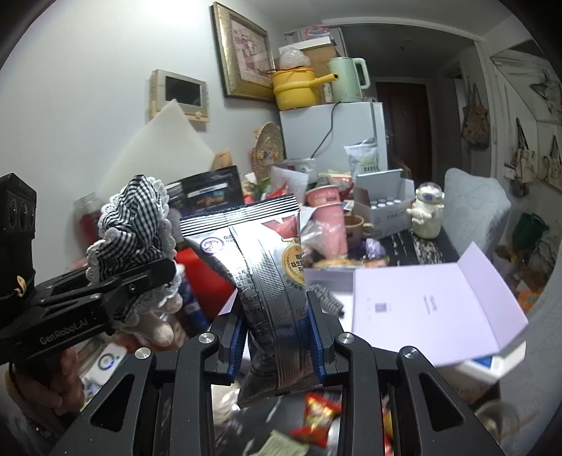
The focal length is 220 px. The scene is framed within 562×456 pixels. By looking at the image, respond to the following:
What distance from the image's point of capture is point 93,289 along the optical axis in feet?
0.285

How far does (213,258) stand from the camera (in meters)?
0.095

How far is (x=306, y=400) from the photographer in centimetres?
21.8

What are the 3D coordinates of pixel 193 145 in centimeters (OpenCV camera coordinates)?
(-24.7, -28.1, 56.7)

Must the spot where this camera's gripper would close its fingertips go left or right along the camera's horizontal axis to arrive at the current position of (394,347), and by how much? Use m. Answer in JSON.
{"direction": "right", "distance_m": 0.151}

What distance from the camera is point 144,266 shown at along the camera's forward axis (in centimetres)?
12.7

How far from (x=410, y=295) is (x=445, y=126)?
343.9 centimetres

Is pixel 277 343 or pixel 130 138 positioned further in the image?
pixel 130 138

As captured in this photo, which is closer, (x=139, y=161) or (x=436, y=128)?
(x=139, y=161)

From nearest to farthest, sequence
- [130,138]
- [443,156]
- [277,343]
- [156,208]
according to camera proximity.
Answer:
[277,343]
[156,208]
[130,138]
[443,156]

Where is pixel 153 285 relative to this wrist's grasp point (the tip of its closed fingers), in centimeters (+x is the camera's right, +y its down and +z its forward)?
(-8.6, -0.5, 0.1)

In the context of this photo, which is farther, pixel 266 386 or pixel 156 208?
pixel 156 208

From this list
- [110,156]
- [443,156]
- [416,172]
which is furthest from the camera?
[416,172]

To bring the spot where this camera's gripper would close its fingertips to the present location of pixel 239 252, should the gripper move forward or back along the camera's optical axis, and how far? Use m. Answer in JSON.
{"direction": "back", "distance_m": 0.031}

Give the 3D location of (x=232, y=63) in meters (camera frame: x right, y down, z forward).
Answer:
(-0.172, -0.682, 0.621)

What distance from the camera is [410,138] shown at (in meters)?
2.854

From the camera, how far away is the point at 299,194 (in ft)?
1.959

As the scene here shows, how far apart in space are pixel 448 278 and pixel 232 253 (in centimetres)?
38.7

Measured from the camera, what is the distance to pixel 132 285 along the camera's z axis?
0.369 ft

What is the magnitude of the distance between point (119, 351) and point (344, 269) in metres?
0.465

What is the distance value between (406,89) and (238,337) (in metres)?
4.081

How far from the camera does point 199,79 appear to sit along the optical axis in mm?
565

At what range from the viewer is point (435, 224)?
0.509 meters

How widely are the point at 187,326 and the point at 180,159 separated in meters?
0.432

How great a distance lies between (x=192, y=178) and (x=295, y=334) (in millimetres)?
414

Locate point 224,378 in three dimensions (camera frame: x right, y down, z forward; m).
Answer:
(-0.019, 0.049, 0.064)

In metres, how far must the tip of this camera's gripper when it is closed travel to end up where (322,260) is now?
0.366
